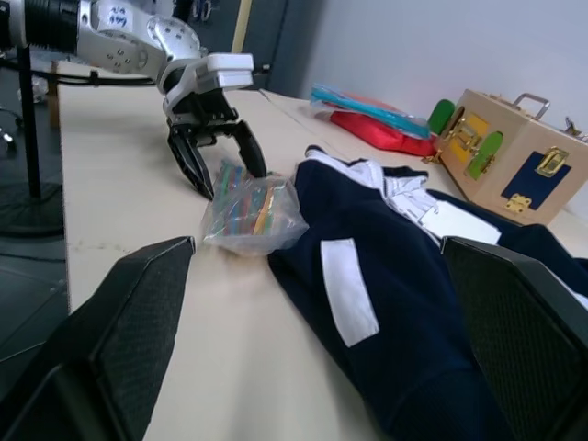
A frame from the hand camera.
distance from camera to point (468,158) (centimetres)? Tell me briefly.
The distance between the lens and point (468,158) is 56.0 centimetres.

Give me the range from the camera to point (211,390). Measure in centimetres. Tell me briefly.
In this image, the depth of point (211,390) is roughly 18.0 centimetres.

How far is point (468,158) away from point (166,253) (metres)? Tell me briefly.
The estimated distance from point (166,253) to point (468,158) is 0.576 metres.

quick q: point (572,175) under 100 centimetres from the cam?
yes

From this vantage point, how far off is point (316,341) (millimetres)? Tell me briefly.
The distance between the lens and point (316,341) is 224 millimetres.

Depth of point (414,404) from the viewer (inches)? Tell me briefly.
Along the camera's viewing axis, point (414,404) is 6.4 inches out.

